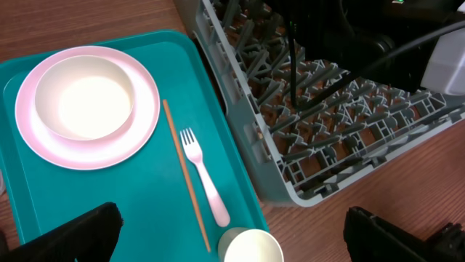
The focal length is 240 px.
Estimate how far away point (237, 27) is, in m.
0.44
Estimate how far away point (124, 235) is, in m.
0.33
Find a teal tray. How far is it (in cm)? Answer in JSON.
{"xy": [55, 192], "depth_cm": 31.7}
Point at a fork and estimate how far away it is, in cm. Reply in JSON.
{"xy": [192, 150], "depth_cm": 36.8}
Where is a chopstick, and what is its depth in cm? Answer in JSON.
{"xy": [165, 102], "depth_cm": 37.7}
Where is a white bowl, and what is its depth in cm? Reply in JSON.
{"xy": [84, 91], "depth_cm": 34.9}
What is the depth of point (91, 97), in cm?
35.1
